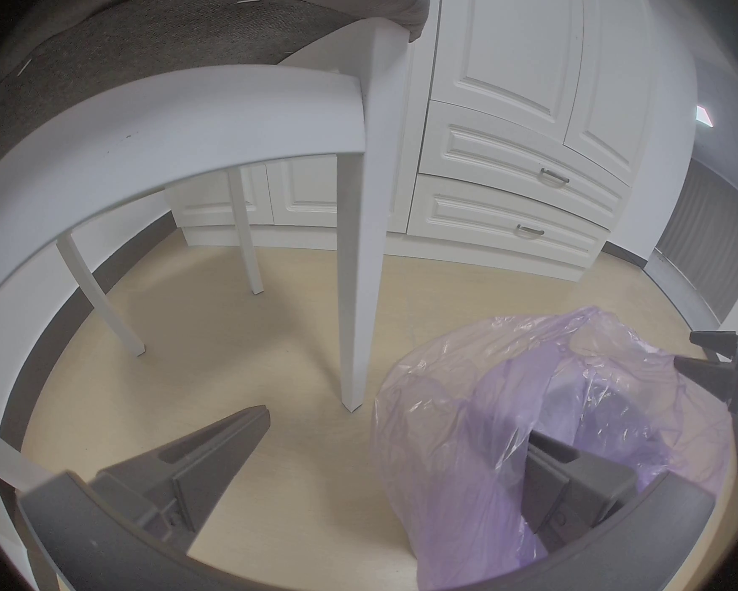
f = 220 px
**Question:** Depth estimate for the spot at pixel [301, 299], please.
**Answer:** 51.5 centimeters

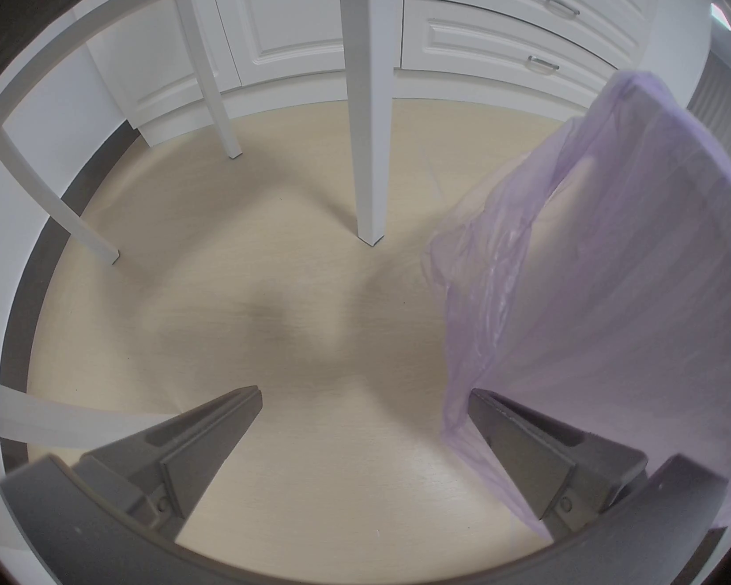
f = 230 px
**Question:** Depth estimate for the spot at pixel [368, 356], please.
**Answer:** 23.4 centimeters

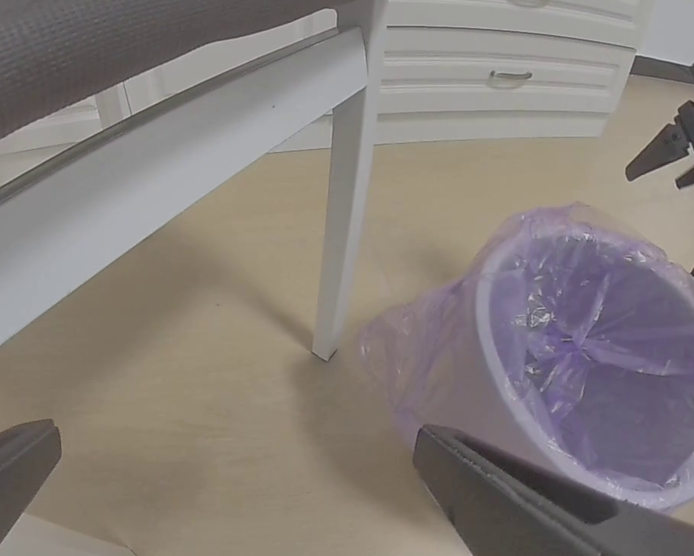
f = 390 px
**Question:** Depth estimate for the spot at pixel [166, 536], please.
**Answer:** 33.4 centimeters

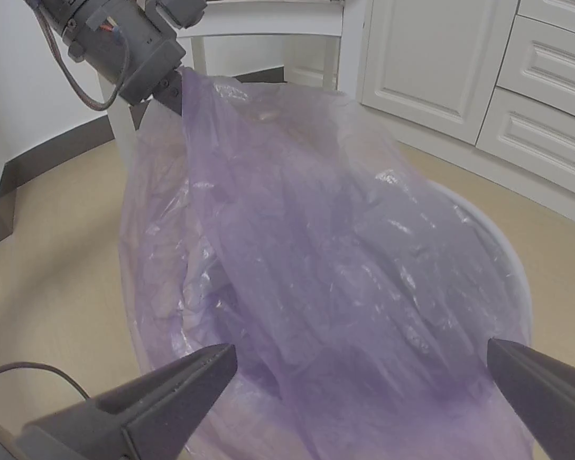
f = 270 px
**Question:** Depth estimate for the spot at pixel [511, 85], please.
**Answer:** 45.0 centimeters

